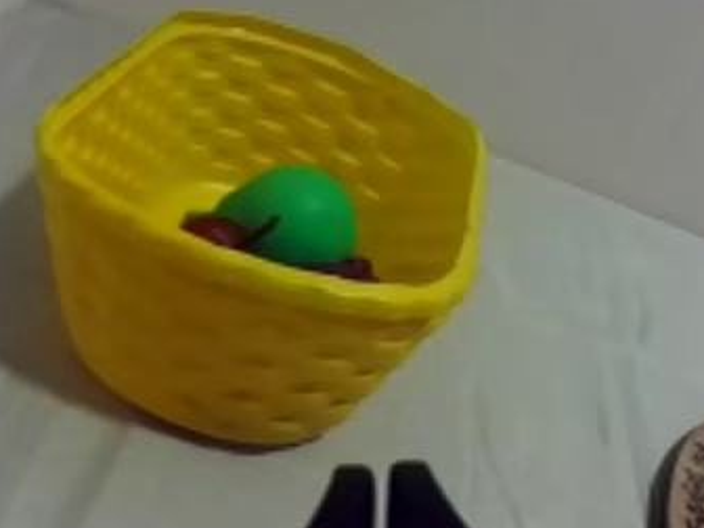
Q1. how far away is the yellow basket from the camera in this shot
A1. 0.319 metres

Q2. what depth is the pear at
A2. 0.422 metres

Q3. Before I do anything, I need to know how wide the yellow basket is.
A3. 0.191 metres

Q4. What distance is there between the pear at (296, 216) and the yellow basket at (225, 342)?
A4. 0.121 metres

